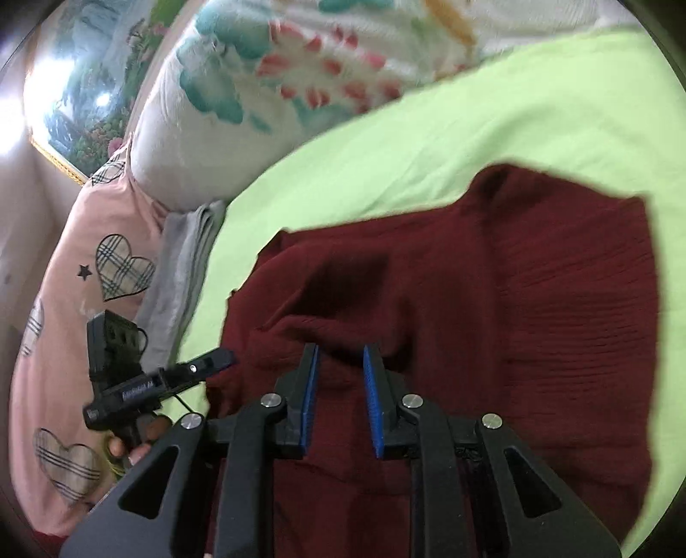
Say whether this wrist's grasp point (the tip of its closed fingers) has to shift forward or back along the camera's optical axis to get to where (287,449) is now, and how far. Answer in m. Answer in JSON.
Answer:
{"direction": "back", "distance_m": 0.065}

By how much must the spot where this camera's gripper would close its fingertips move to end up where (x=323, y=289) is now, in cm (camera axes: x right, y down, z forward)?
(-1.4, -3.0, 8.1)

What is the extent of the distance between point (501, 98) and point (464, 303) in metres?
0.243

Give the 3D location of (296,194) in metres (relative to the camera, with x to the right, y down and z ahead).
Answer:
(-0.070, -0.139, 0.398)

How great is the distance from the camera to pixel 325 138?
400mm

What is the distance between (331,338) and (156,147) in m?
0.634

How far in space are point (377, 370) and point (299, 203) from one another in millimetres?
329

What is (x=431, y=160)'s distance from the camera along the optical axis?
0.249m

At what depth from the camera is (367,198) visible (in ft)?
0.958

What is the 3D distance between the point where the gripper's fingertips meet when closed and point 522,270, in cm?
12.6

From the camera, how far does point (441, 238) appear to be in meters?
0.179

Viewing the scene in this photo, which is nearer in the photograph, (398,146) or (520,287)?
(520,287)

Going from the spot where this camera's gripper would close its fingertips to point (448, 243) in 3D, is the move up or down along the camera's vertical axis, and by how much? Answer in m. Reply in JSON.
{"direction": "up", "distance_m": 0.063}

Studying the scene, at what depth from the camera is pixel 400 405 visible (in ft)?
0.247

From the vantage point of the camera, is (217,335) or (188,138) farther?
(188,138)

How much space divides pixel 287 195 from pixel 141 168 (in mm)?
511

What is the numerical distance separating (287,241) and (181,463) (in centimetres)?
27.8

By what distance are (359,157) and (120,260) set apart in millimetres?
688

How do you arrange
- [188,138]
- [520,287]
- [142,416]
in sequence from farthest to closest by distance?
1. [188,138]
2. [142,416]
3. [520,287]

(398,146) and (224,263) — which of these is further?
(224,263)

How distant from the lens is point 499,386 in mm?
122

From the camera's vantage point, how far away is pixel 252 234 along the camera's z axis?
1.454 feet

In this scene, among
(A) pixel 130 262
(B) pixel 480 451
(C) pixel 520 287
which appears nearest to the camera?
(B) pixel 480 451

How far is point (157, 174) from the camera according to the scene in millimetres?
534

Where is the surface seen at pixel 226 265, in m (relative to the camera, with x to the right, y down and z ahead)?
(-0.218, -0.031, 0.471)

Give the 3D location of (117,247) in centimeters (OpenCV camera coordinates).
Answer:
(-62.6, -9.5, 53.9)

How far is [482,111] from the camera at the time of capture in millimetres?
212
